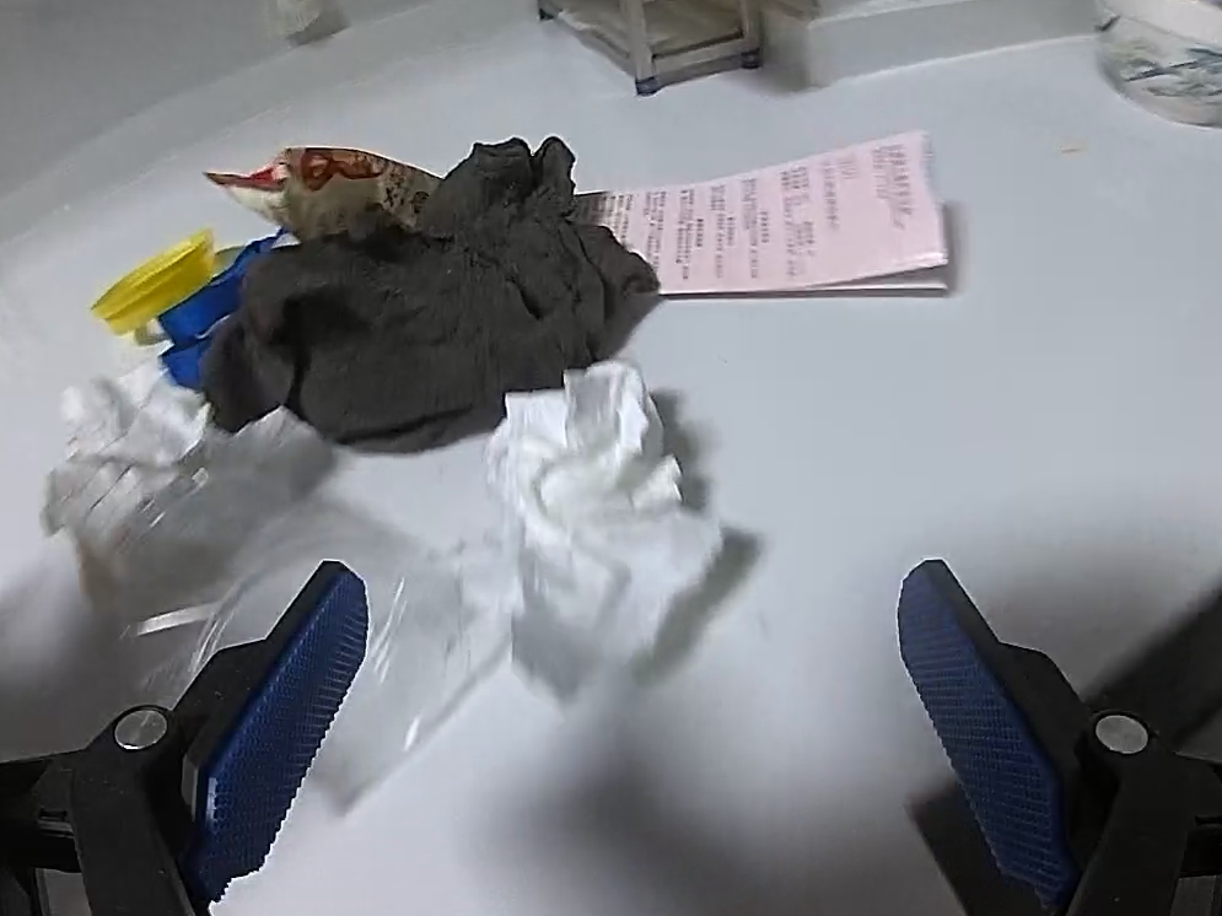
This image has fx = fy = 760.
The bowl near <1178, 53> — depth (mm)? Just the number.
297

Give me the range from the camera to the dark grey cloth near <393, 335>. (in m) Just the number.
0.21

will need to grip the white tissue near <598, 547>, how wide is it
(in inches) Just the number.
3

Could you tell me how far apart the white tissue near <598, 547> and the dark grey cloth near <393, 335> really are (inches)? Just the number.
3

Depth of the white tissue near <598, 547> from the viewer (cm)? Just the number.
19

